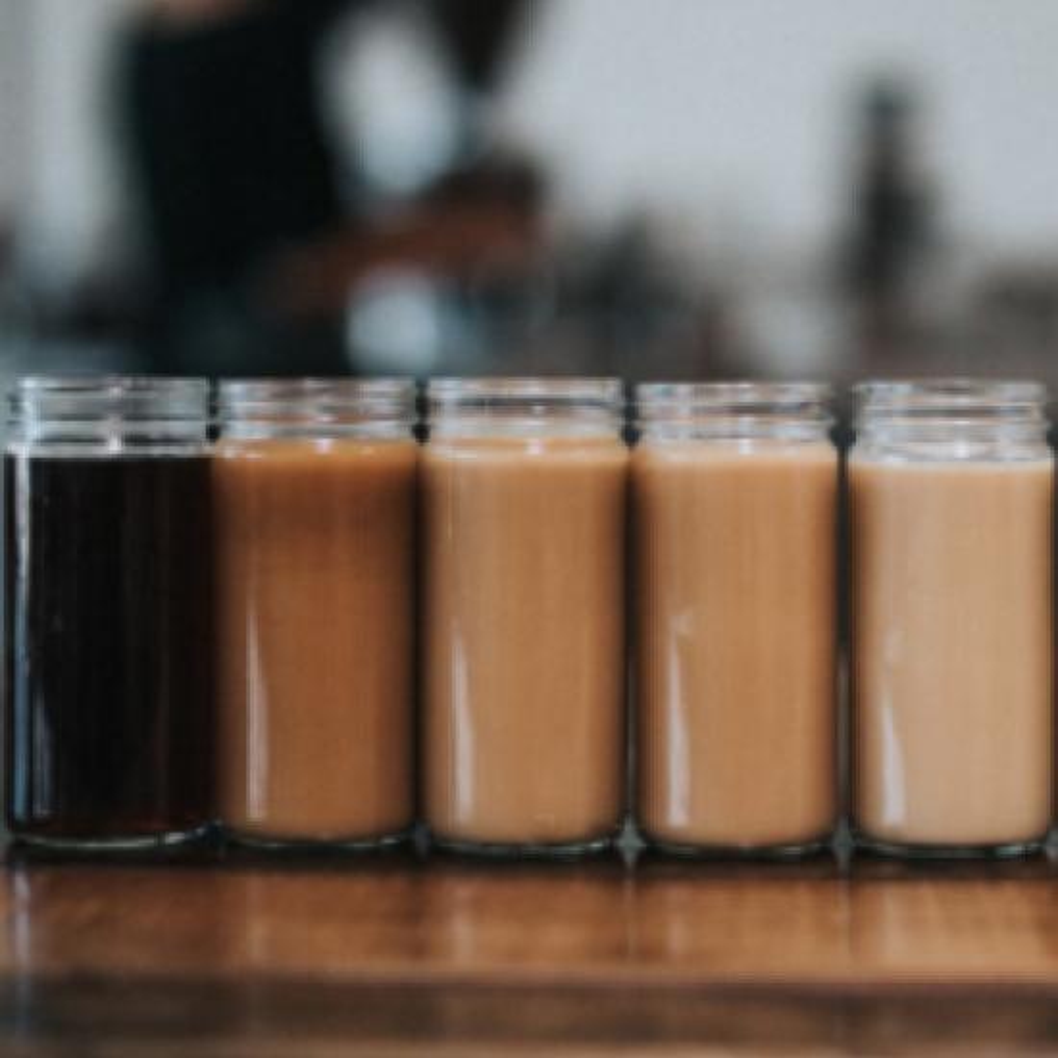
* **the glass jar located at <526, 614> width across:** 60 mm
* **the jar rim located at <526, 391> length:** 61 mm
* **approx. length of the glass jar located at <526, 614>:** 145 mm
